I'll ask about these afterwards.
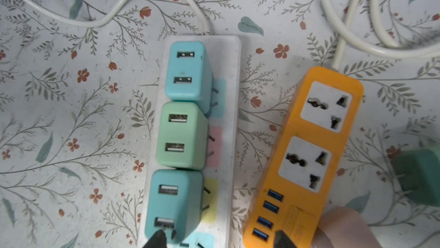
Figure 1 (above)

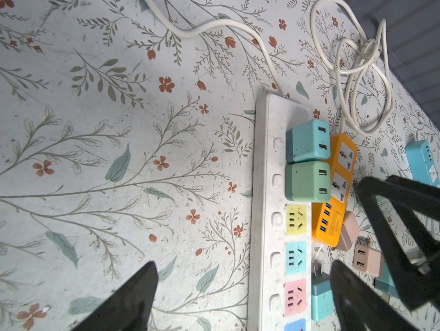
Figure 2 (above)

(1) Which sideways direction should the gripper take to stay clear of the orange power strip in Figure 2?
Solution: Left
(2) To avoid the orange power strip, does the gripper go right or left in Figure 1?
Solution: Left
